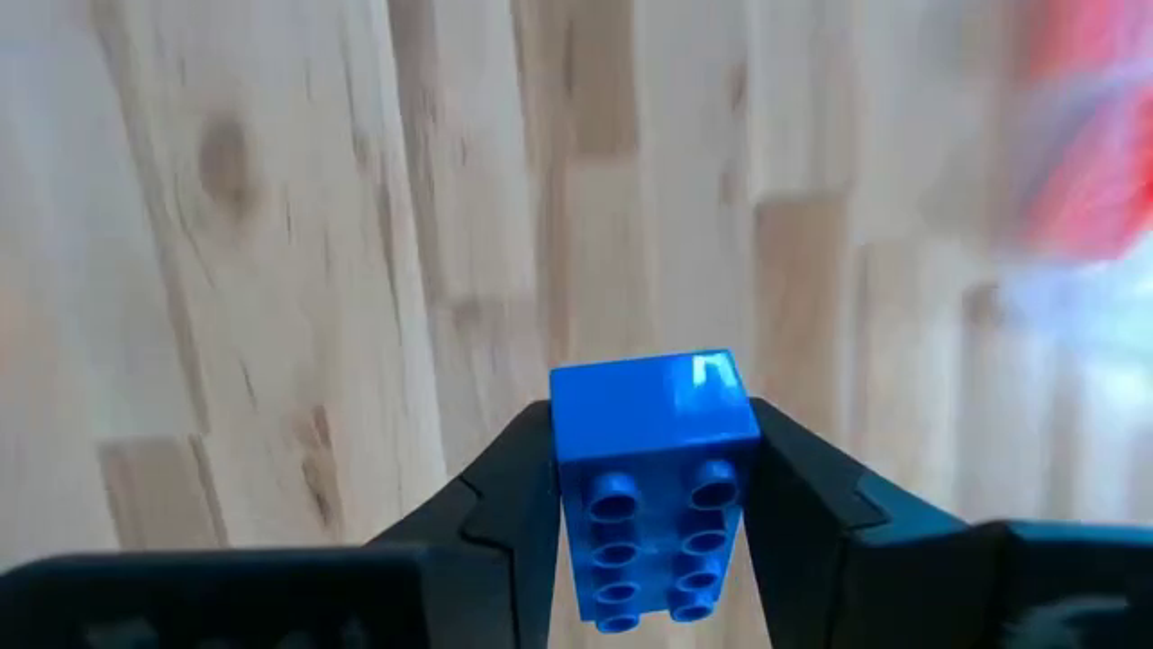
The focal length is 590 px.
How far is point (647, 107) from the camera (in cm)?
22.6
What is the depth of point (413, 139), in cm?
21.9
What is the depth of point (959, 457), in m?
0.265
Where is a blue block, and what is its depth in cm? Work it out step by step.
Location: (654, 422)
Endpoints: (562, 503), (746, 481)
Size in the image = sqrt((746 - 562)^2 + (503 - 481)^2) = 185 px
True size: about 2.9 cm
Depth = focal length * true size / size in the image = 590 * 2.9 / 185 = 9.2 cm
